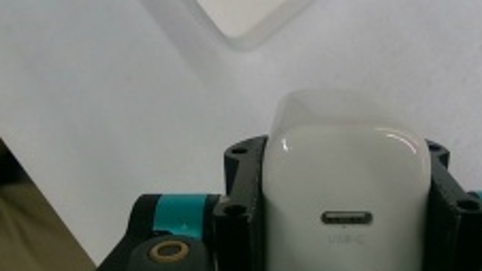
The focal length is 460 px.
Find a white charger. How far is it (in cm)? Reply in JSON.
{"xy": [348, 161], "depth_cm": 8.5}
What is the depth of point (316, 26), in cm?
24.1
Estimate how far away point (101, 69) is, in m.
0.25
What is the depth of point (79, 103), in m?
0.25
